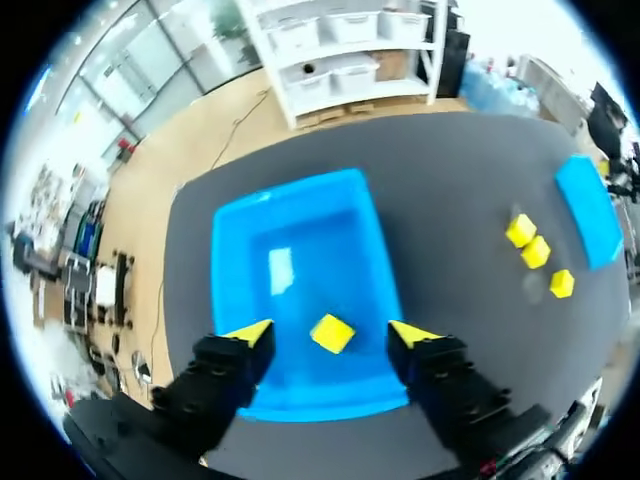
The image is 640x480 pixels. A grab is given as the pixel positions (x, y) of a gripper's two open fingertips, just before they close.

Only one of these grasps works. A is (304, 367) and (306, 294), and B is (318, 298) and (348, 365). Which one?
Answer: B

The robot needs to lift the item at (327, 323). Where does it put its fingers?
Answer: [[315, 317], [355, 346]]

